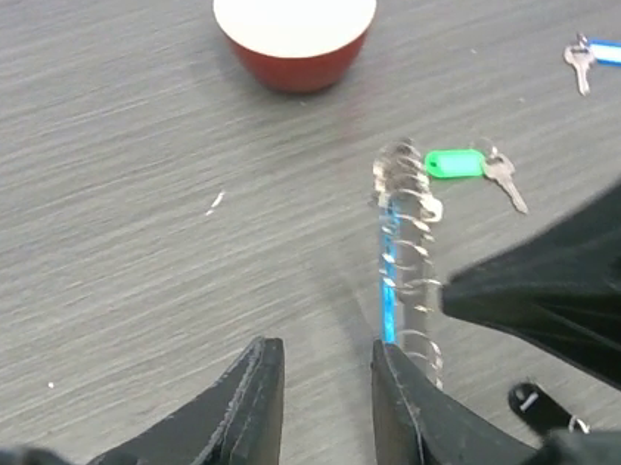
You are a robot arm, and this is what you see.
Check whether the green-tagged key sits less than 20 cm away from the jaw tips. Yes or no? No.
